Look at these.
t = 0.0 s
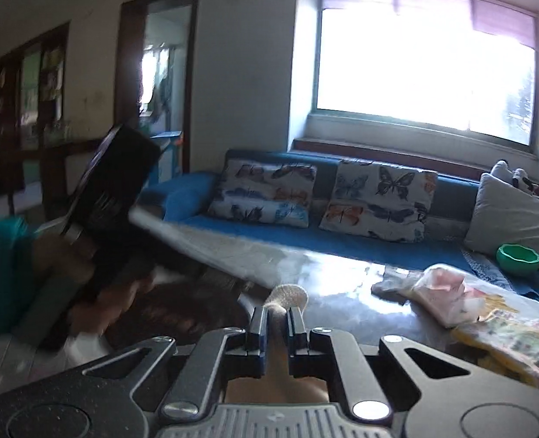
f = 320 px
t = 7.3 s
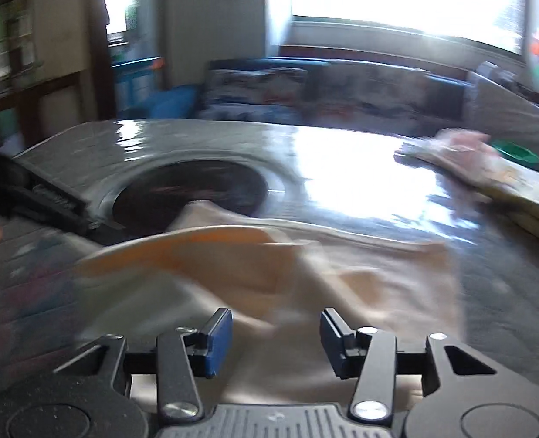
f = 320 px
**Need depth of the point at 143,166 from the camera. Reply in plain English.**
The z-distance from the camera to the point at 143,166 is 0.51 m.

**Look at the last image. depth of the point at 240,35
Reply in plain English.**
The point at 240,35 is at a depth of 1.95 m.

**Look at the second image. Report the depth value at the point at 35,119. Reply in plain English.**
The camera sees the point at 35,119 at a depth of 2.56 m.

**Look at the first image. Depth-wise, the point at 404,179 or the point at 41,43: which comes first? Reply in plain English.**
Between the point at 404,179 and the point at 41,43, the one closer to the camera is the point at 404,179.

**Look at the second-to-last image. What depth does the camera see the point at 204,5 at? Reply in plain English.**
The camera depth at the point at 204,5 is 2.08 m.

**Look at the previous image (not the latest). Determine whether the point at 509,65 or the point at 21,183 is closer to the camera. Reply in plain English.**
In the comparison between the point at 509,65 and the point at 21,183, the closer to the camera is the point at 509,65.

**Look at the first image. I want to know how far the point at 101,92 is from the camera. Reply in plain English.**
Relative to the camera, the point at 101,92 sits at a depth of 2.62 m.

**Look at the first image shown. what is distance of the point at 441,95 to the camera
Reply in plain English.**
The estimated depth of the point at 441,95 from the camera is 2.39 m.

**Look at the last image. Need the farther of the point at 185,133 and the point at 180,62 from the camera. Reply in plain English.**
Comparing the point at 185,133 with the point at 180,62, the object at greater depth is the point at 180,62.

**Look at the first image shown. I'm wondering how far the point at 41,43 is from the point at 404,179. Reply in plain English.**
The actual distance between the point at 404,179 and the point at 41,43 is close to 4.21 m.

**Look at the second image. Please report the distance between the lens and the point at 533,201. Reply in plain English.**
Measured from the camera, the point at 533,201 is 0.33 m away.

